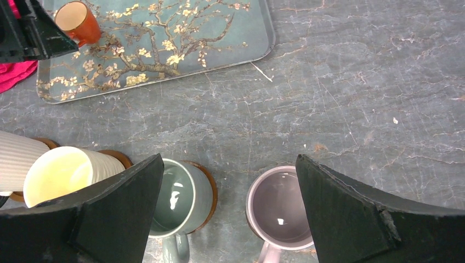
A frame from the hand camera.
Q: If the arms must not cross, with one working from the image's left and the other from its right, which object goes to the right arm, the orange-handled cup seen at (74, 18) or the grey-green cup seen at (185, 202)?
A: the grey-green cup
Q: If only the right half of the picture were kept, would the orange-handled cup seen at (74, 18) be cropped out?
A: yes
